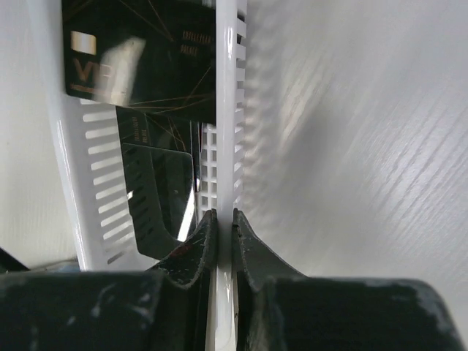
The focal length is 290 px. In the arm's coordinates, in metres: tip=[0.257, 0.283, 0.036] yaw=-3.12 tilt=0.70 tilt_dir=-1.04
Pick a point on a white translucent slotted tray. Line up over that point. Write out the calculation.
White translucent slotted tray: pixel (85, 131)
Going straight down, the gripper lands at: (242, 202)
Gap right in the picture ≈ -0.088 m
Gap up in the picture ≈ 0.040 m
Picture right, in the arm's axes = (cos(yaw), sin(yaw)) = (cos(-3.12), sin(-3.12)) = (-1.000, -0.022)
Picture up, in the arm's axes = (-sin(yaw), cos(yaw)) = (0.022, -1.000)
Move = gap right · picture right + gap up · picture up = -0.088 · (-1.000, -0.022) + 0.040 · (0.022, -1.000) = (0.089, -0.038) m
Target = tip + move = (0.257, 0.283) + (0.089, -0.038) = (0.346, 0.245) m
Distance to move = √(0.089² + (-0.038)²) = 0.097 m
Lined up before the move (within 0.02 m)? 0.097 ≥ 0.02, so no
